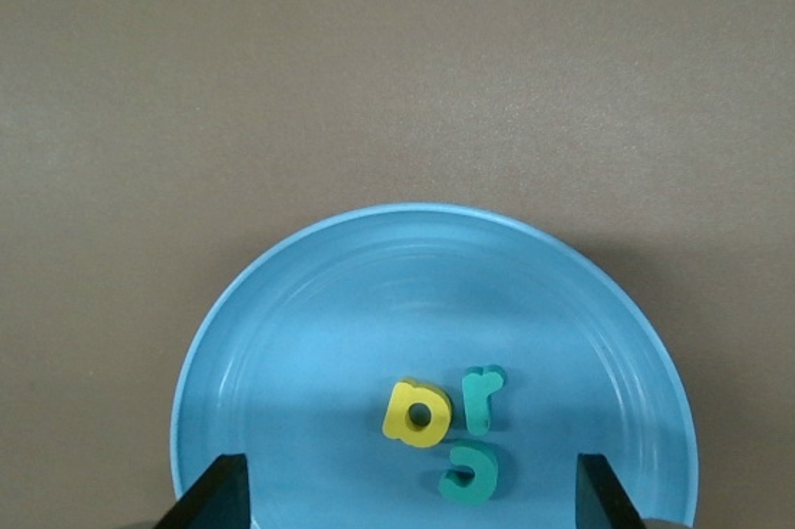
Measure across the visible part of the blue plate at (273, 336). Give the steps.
Real size ≈ 19.0 cm
Edge pixels: (174, 398), (686, 398)
Size in pixels = 686 - 174 = 512 px
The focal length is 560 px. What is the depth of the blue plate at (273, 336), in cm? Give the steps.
Distance from the camera = focal length * real size / size in pixels = 560 * 19.0 / 512 = 20.8 cm
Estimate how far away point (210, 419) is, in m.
0.225
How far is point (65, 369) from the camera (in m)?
0.249
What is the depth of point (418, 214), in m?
0.201
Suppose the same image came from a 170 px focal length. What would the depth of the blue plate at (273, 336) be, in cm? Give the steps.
Distance from the camera = focal length * real size / size in pixels = 170 * 19.0 / 512 = 6.3 cm
